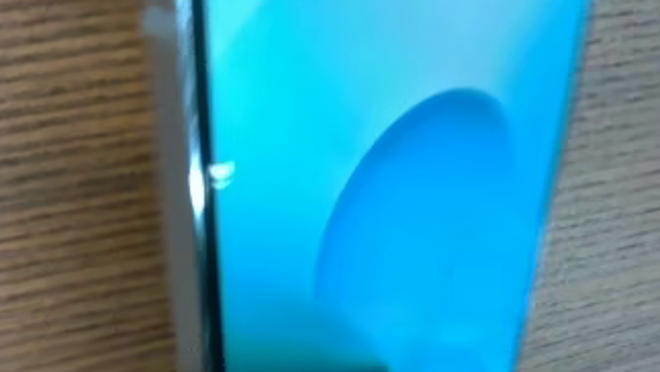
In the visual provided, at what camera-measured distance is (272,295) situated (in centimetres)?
8.6

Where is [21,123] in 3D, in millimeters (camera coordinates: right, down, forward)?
(-41, -8, 87)

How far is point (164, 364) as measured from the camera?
113 mm

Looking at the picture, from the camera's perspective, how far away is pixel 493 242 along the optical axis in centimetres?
10.2

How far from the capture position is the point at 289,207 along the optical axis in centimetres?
8.2

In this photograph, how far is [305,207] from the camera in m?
0.083

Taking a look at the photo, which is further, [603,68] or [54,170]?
[603,68]

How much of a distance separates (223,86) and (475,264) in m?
0.050

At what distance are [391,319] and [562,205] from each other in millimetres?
50

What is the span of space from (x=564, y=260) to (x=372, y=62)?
7.7cm

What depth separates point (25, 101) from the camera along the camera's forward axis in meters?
0.086

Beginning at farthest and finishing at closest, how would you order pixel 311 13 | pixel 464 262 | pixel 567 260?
pixel 567 260, pixel 464 262, pixel 311 13

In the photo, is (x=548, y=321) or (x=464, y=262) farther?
(x=548, y=321)

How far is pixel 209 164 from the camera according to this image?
0.249 feet

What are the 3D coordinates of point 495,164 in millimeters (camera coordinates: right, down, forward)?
(24, -3, 95)

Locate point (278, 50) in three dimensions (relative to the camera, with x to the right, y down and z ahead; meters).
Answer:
(-0.006, -0.015, 0.073)

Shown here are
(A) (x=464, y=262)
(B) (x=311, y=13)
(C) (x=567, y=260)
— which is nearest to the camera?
(B) (x=311, y=13)

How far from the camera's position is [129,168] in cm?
9.5

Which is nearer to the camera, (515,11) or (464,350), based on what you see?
(515,11)

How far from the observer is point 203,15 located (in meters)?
0.070

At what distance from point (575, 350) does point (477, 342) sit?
5.3cm

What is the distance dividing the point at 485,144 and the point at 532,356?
72 millimetres

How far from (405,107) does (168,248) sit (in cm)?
4.4
